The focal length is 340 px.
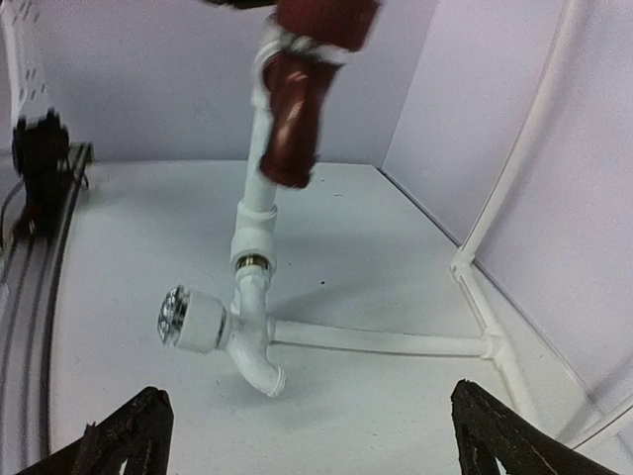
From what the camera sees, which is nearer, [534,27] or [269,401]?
[269,401]

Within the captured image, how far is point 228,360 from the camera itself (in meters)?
0.354

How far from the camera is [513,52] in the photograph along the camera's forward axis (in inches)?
20.79

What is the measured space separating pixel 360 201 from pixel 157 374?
54.3cm

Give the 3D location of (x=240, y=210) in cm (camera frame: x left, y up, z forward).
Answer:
(5.7, 2.3, 27.7)

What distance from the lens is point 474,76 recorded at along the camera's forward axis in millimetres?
625

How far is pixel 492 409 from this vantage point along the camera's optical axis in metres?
0.074

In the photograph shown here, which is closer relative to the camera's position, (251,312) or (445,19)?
(251,312)

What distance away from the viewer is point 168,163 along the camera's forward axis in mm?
672

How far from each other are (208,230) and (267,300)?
0.166 meters

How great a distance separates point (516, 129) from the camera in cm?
54.3

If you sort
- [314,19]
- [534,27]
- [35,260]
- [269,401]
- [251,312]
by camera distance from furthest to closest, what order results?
[534,27] > [35,260] > [269,401] > [251,312] > [314,19]

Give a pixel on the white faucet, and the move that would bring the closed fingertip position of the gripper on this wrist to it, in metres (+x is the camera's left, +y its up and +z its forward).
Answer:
[208,332], offset (0.062, -0.004, 0.098)

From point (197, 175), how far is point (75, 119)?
0.293 m

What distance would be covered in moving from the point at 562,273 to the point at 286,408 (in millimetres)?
501

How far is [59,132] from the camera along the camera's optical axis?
38.7cm

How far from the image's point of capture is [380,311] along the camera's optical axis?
0.477 meters

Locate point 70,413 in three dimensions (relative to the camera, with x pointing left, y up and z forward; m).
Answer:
(0.234, -0.171, 0.247)
